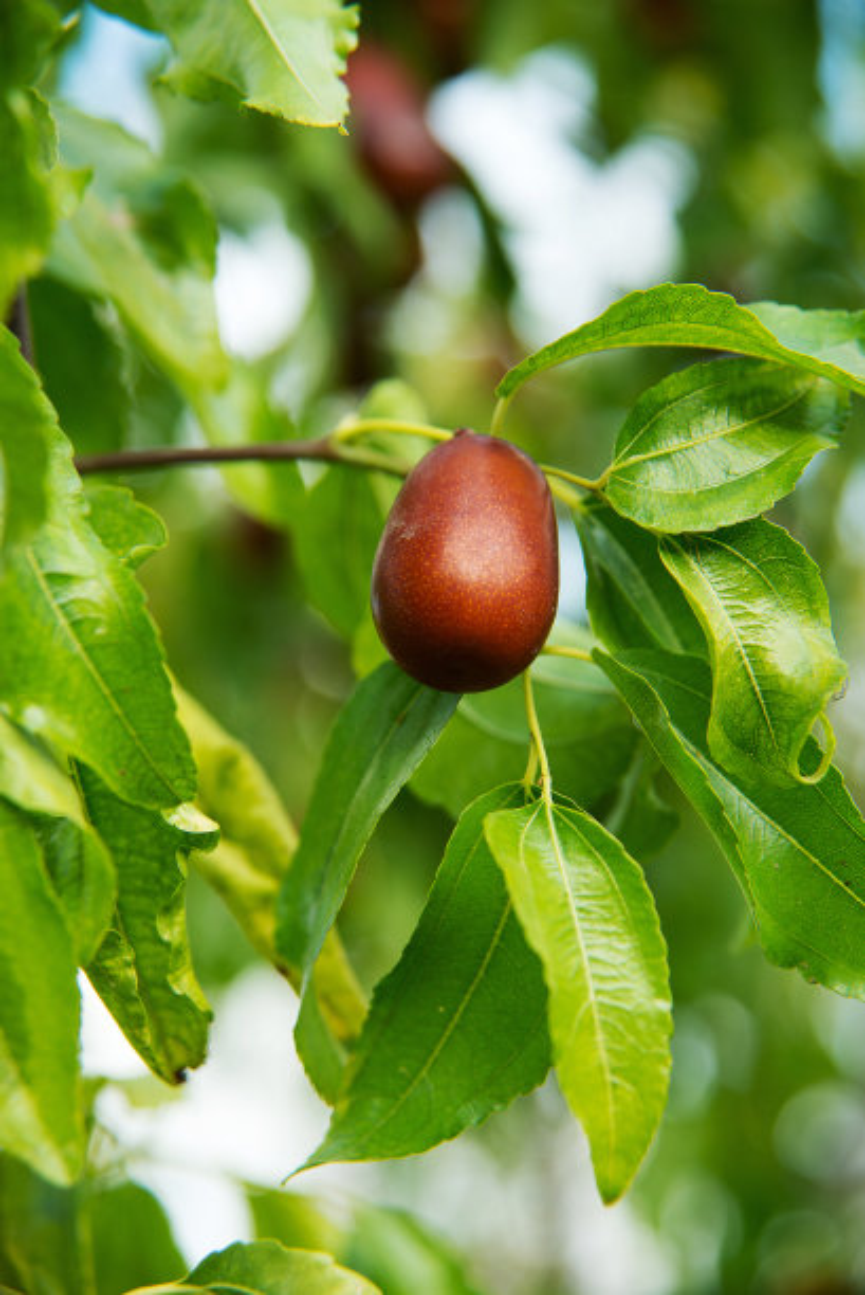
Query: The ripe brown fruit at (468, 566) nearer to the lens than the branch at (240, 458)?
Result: yes
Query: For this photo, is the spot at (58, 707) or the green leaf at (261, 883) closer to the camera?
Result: the spot at (58, 707)
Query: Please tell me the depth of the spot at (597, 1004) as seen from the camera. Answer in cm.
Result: 20.9 centimeters
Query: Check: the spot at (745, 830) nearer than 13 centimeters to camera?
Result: no
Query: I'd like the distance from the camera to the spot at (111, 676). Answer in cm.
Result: 21.4 centimeters
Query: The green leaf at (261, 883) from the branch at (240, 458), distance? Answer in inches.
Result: 2.2 inches
